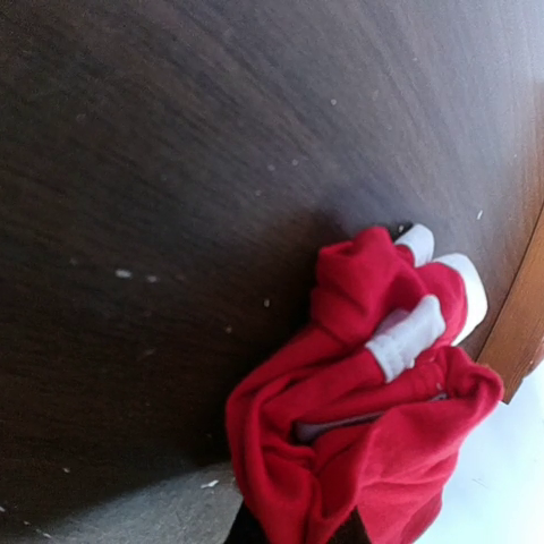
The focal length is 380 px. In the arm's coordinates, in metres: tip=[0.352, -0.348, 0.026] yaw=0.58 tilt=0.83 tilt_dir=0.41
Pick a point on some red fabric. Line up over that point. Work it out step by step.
Red fabric: at (384, 465)
Spot straight below the gripper: (299, 478)
Error right in the picture ≈ 0.004 m
Error up in the picture ≈ 0.025 m
Picture right, in the arm's axes = (cos(yaw), sin(yaw)) = (cos(0.58), sin(0.58)) = (0.836, 0.548)
Picture up, in the arm's axes = (-sin(yaw), cos(yaw)) = (-0.548, 0.836)
Move = error right × picture right + error up × picture up = 0.004 × (0.836, 0.548) + 0.025 × (-0.548, 0.836) = (-0.010, 0.023) m
Goal = tip + move = (0.352, -0.348) + (-0.010, 0.023) = (0.342, -0.325) m
Length of the move = √((-0.010)² + 0.023²) = 0.025 m
Lined up before the move (within 0.02 m)? 0.025 ≥ 0.02, so no
